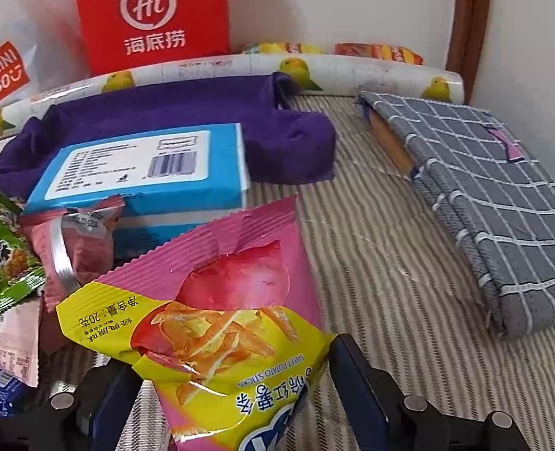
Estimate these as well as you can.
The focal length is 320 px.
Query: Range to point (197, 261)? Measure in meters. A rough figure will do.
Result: 0.11 meters
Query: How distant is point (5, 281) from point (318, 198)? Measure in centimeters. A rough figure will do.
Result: 24 centimeters
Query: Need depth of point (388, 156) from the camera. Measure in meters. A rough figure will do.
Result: 0.34 meters
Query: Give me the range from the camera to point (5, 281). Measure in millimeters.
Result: 128 millimeters
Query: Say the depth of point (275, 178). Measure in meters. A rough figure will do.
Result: 0.28 meters
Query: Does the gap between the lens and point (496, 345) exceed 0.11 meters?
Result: yes
